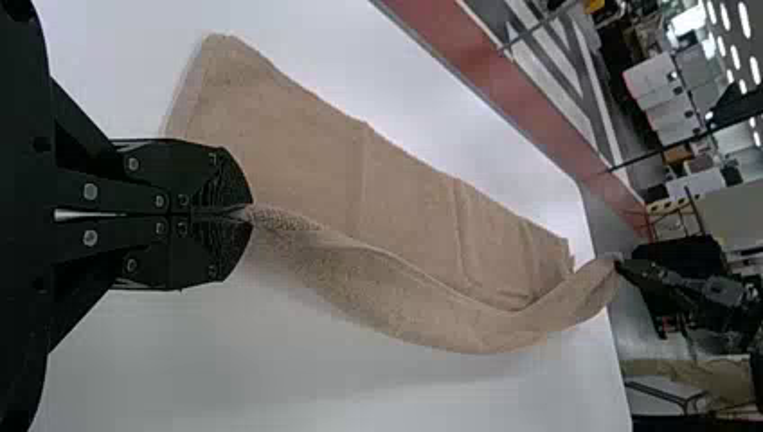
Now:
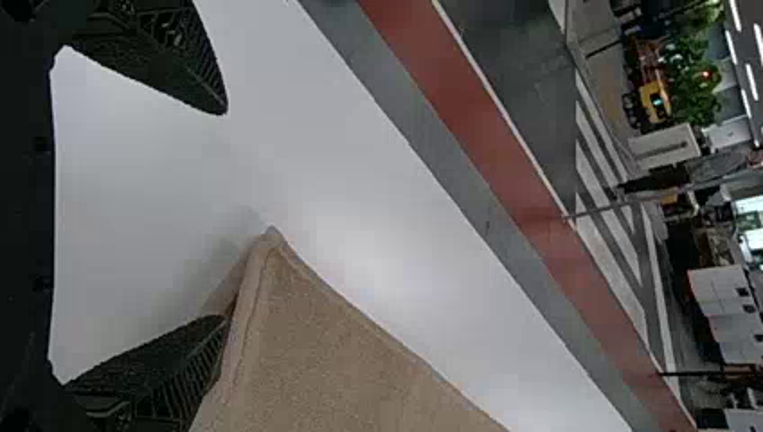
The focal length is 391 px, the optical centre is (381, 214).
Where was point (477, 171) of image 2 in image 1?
[404, 22]
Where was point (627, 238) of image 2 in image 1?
[563, 55]
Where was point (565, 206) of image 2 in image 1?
[498, 36]
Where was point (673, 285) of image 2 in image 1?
[612, 88]
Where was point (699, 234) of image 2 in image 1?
[628, 33]
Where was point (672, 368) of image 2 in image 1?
[619, 162]
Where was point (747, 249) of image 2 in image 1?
[674, 36]
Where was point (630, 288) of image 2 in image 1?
[574, 102]
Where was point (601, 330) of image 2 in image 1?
[554, 145]
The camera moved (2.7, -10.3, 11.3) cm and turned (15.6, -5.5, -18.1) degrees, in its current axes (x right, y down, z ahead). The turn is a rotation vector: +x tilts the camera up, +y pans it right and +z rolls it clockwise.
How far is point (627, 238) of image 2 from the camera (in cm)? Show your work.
Same point in image 1: (563, 55)
Lens distortion: small
Corrected for the turn = (563, 55) rotated by (-15.6, 5.5, 18.1) degrees = (625, 231)
Disparity in y = 231 - 238 = -7 px, too small to triangulate
Depth ~ 546.5 cm
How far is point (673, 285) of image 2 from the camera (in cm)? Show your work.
Same point in image 1: (612, 88)
Lens distortion: small
Corrected for the turn = (612, 88) rotated by (-15.6, 5.5, 18.1) degrees = (672, 278)
Disparity in y = 278 - 285 = -7 px, too small to triangulate
Depth ~ 753.2 cm
